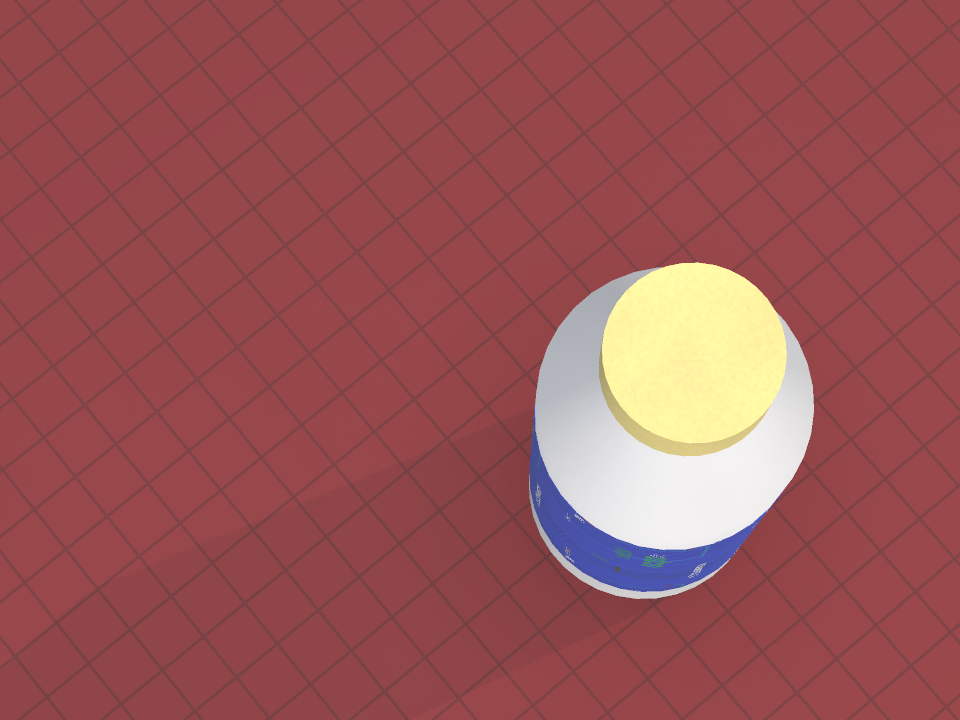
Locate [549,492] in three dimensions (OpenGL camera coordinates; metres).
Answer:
(0.013, -0.025, -0.471)

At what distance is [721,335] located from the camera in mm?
401

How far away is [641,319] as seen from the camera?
0.40 m

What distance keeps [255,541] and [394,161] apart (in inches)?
3.59

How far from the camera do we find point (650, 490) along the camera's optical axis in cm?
42.6

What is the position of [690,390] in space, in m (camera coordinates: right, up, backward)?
(0.034, -0.005, -0.399)

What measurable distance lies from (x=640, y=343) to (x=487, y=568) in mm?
148

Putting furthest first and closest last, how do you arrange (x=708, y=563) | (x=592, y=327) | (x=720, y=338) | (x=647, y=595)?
(x=647, y=595)
(x=708, y=563)
(x=592, y=327)
(x=720, y=338)

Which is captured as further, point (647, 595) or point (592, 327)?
point (647, 595)

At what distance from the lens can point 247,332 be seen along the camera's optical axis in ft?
1.80

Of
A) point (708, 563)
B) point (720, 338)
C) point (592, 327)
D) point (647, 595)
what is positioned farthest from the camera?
point (647, 595)

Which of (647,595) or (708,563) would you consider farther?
(647,595)

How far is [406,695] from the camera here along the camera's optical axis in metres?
0.53

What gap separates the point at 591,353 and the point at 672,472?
0.081ft

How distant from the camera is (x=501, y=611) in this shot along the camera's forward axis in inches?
21.13

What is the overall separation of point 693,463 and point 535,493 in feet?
0.30

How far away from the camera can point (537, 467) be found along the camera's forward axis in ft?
1.56

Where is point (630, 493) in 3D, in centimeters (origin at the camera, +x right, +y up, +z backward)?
(2.6, -2.3, -42.9)

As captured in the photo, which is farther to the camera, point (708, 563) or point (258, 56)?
point (258, 56)

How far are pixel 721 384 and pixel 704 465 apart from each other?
0.02 metres

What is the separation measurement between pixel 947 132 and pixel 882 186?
2.0 cm

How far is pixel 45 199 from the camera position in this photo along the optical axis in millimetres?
556

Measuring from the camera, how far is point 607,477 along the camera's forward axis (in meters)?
0.43
